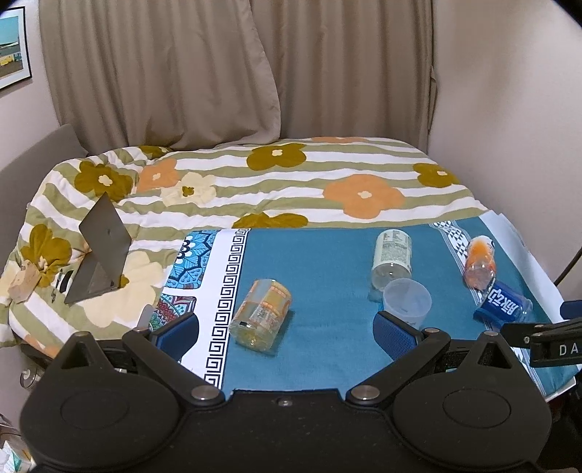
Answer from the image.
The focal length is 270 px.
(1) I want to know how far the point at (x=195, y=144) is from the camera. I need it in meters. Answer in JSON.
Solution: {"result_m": 1.449}
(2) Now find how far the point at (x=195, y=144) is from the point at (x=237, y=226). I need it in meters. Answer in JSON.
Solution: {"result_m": 0.892}
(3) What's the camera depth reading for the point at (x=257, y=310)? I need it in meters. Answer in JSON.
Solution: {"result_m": 0.323}
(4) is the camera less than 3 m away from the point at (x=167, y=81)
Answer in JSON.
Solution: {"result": true}
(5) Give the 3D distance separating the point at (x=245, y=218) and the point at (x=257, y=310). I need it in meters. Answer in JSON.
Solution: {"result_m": 0.600}
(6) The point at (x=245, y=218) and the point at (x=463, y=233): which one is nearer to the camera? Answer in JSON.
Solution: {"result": "point at (x=463, y=233)"}
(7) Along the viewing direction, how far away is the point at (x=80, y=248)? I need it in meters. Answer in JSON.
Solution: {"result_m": 0.785}
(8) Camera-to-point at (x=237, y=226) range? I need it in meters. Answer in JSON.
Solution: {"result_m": 0.855}
